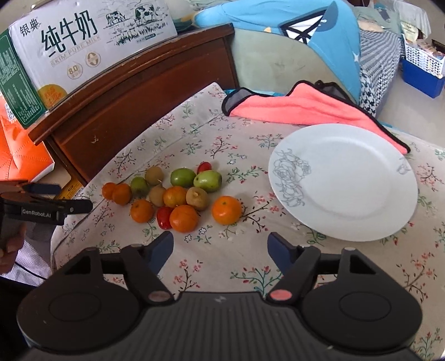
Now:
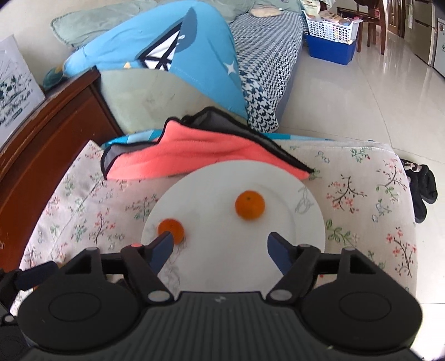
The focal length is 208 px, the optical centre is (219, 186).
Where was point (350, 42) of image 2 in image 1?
[440, 76]
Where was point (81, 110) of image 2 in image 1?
[212, 54]
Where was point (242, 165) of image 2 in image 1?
[359, 130]
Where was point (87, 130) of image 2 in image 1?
[213, 73]
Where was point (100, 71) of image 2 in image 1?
[236, 29]
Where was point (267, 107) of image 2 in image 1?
[372, 104]
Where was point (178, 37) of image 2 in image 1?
[321, 20]
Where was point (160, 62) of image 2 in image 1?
[300, 35]
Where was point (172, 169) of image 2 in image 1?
[297, 119]
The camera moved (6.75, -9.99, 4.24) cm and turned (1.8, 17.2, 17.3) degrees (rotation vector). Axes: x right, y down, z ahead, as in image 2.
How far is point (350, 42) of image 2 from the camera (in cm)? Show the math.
In image 1: (440, 76)
Lens distortion: too large to triangulate
Depth by eye ≈ 97.8 cm
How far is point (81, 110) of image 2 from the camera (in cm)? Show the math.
In image 1: (212, 54)
Lens distortion: too large to triangulate
Depth by eye ≈ 35.3 cm
